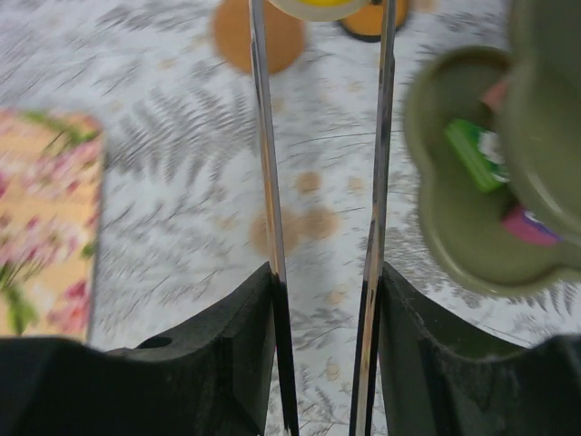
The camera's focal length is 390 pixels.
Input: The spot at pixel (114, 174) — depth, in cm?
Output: 35.7 centimetres
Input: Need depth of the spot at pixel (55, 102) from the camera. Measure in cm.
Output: 36.7 centimetres
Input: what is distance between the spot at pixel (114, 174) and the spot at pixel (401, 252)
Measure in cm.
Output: 26.3 centimetres
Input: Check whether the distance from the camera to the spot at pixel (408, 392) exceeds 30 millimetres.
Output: Yes
